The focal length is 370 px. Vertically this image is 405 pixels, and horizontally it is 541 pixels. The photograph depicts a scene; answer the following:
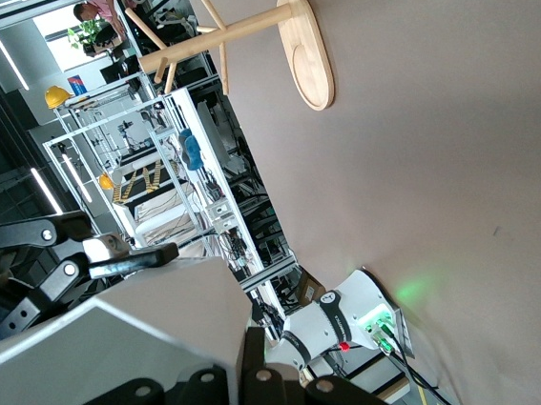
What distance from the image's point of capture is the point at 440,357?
2.553 ft

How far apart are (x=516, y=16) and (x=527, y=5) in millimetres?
13

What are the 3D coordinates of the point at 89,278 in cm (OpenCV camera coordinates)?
(-10.9, 4.6, 22.0)

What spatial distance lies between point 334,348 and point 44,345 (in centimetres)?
89.7

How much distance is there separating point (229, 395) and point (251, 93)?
3.680 feet

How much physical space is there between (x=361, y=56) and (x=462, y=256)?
342 mm

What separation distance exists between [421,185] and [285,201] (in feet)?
2.692

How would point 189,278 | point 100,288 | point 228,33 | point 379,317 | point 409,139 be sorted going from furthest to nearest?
point 379,317
point 228,33
point 409,139
point 100,288
point 189,278

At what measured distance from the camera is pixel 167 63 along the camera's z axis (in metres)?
0.586

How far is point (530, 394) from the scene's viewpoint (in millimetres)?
554

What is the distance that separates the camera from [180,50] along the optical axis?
1.903 ft

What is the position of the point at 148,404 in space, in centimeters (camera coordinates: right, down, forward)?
(-3.5, 5.8, 10.3)

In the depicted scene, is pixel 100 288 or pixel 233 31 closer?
pixel 100 288

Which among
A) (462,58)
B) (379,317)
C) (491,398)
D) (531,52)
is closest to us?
(531,52)

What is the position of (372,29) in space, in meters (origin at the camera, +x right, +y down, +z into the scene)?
(0.141, -0.241, 0.516)

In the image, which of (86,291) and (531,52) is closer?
(86,291)

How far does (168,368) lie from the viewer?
6.84 inches

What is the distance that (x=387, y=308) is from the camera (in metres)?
0.879

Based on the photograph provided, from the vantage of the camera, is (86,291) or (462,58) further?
(462,58)

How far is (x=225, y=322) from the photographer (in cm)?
14.6

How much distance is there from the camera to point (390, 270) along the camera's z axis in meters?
0.810

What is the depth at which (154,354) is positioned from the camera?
17.3 centimetres

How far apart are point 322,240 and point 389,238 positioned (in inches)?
17.15
